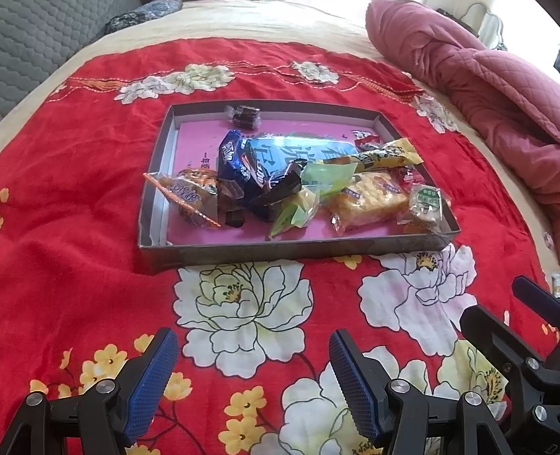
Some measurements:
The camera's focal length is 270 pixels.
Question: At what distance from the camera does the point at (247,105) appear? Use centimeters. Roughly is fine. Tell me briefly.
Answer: About 33 cm from the camera.

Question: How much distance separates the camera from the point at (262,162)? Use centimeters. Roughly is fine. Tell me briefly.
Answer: It's about 29 cm away.

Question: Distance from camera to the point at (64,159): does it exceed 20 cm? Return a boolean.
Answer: True

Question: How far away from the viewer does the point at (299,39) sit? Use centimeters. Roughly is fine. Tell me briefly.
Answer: Roughly 67 cm.

